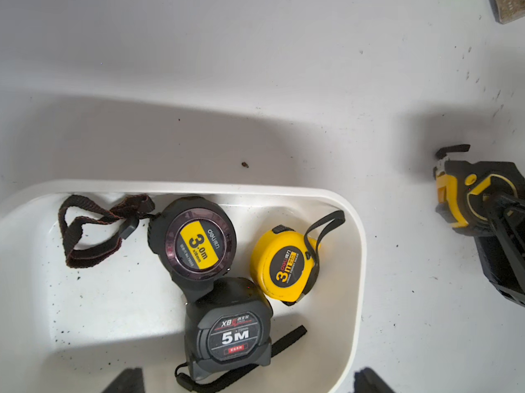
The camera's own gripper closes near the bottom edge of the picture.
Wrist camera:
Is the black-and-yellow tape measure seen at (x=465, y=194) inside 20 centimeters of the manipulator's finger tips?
nope

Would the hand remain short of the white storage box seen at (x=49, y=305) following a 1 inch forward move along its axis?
yep

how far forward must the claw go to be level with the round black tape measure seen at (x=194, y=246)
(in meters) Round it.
0.10 meters

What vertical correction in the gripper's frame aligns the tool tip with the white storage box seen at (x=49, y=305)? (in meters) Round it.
down: 0.05 meters

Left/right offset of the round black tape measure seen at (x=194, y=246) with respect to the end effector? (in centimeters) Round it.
left: 4 centimeters

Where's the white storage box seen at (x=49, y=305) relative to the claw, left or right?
left

